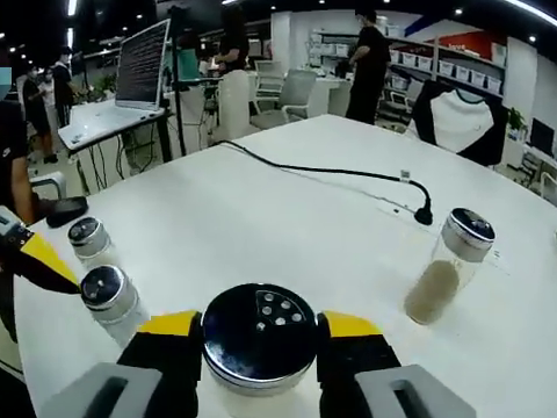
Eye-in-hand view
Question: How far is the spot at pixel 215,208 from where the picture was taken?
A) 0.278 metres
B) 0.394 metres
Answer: B

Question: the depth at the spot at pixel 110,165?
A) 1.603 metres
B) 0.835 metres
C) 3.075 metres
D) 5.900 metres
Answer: A

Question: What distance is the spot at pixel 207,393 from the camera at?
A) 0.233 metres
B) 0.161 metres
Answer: B

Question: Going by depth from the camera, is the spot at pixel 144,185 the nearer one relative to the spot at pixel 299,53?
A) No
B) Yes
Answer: B

